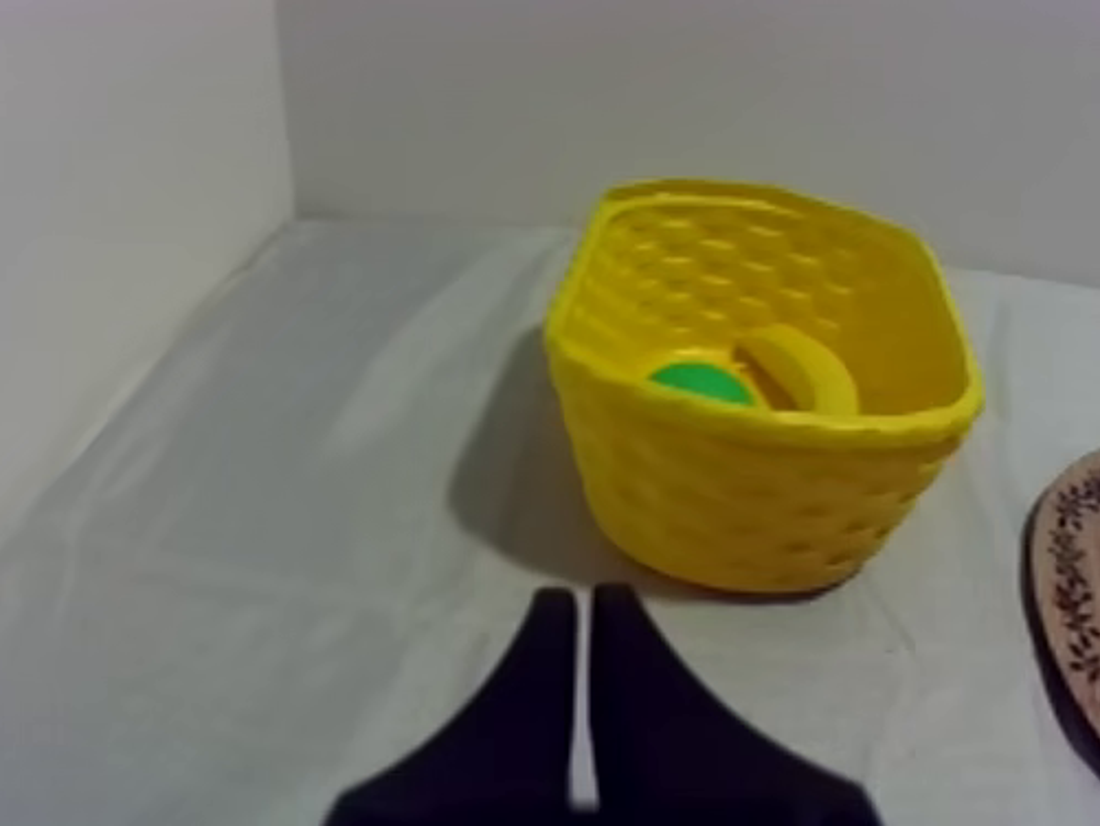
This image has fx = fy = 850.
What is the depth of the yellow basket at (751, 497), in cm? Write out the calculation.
True size ≈ 16.6 cm
Edge pixels: (546, 333), (956, 448)
Apparent size = √((956 - 546)² + (448 - 333)²) = 426 px
Distance = focal length · true size / apparent size = 850 · 16.6 / 426 = 33.1 cm
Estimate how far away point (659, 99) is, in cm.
62.0
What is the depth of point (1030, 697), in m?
0.306
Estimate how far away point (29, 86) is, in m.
0.362
